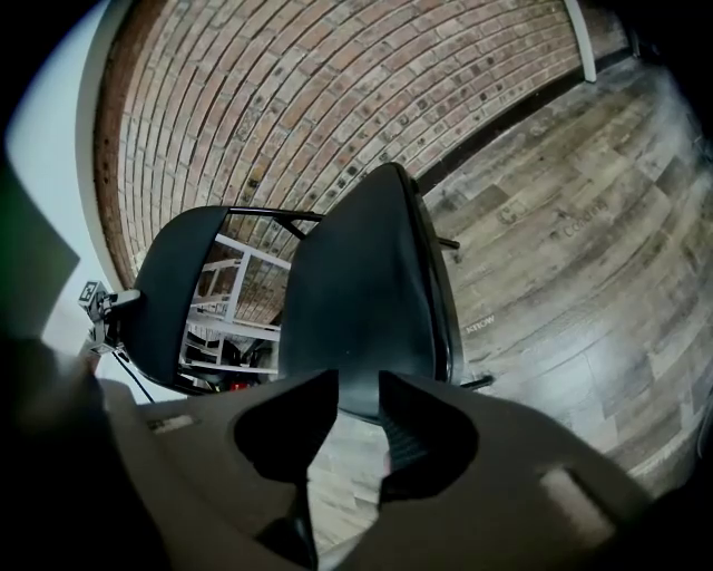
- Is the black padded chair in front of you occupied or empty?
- Empty
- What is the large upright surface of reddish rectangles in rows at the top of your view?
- A brick wall
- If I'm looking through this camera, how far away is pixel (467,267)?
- Depth: 481mm.
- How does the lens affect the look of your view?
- The wide fisheye lens bends straight lines into curves and leaves the corners dark.
